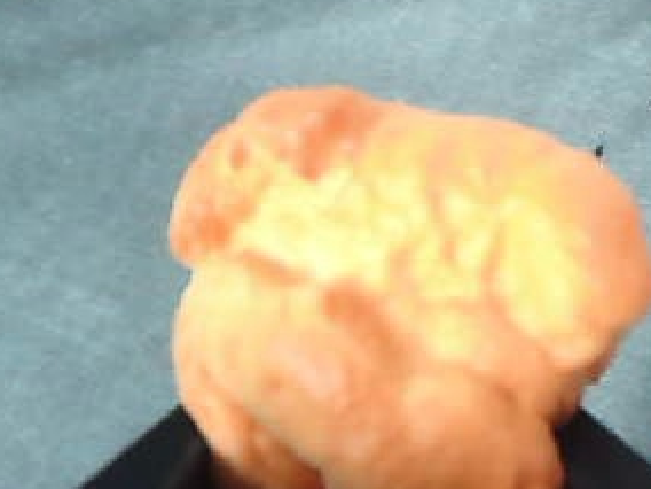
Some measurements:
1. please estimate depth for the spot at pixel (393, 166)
0.112 meters
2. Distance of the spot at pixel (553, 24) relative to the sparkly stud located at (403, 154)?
not found
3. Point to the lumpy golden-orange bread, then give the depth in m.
(399, 306), 0.108 meters
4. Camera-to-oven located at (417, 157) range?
can't see any oven
